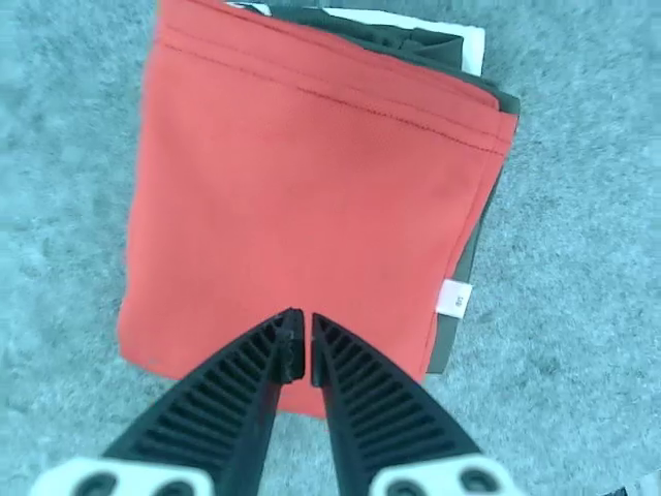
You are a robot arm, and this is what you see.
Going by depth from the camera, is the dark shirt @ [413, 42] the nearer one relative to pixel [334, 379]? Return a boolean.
false
